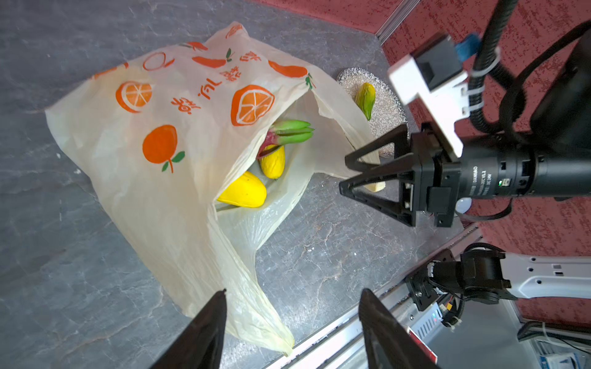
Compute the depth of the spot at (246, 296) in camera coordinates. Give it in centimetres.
16.6 centimetres.
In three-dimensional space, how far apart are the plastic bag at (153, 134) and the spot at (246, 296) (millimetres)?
173 millimetres.
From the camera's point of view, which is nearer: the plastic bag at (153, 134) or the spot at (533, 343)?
The plastic bag at (153, 134).
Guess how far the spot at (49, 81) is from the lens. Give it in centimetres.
29.0 centimetres.
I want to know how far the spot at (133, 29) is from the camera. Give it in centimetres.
36.8 centimetres.
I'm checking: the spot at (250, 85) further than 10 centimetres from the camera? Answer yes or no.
Yes.
